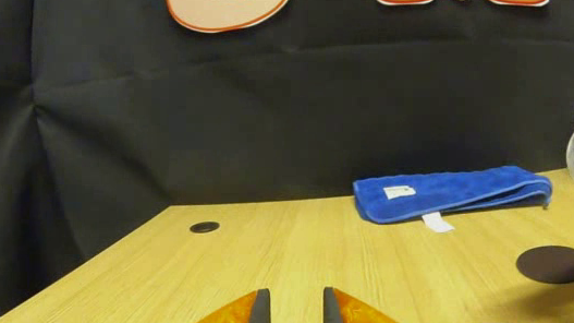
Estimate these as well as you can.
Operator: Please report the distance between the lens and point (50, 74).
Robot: 60.3 cm
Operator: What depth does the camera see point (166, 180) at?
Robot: 70.5 cm
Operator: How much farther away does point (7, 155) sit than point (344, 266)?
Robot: 9.9 cm
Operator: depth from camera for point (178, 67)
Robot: 62.4 cm
